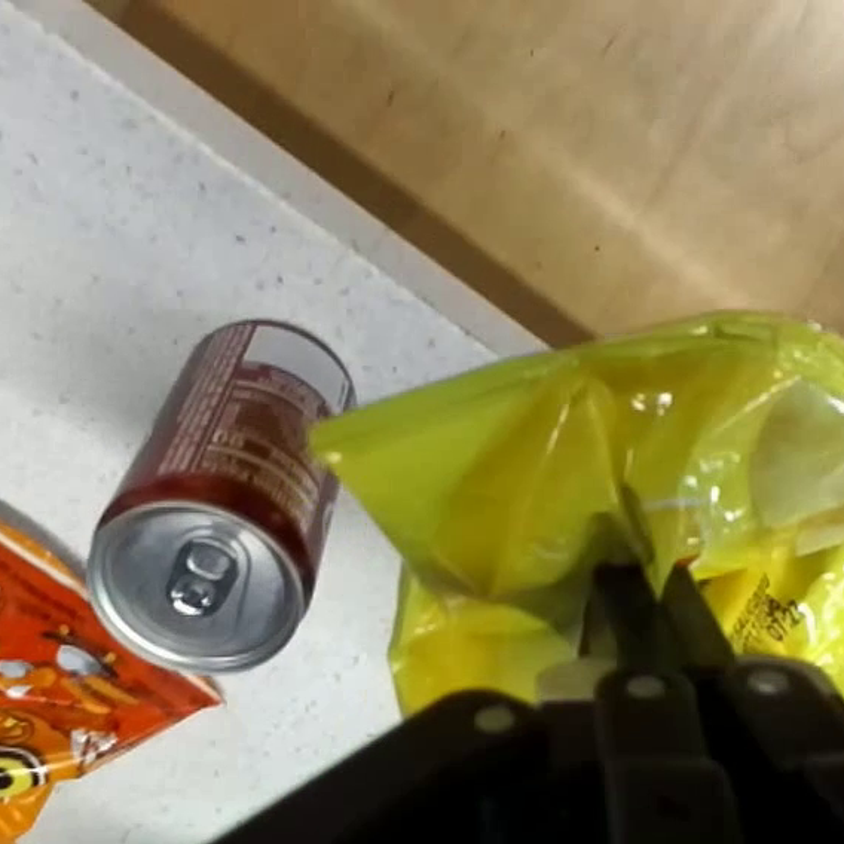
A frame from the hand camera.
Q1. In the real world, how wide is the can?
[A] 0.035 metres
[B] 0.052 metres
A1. B

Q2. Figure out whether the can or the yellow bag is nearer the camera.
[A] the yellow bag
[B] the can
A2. A

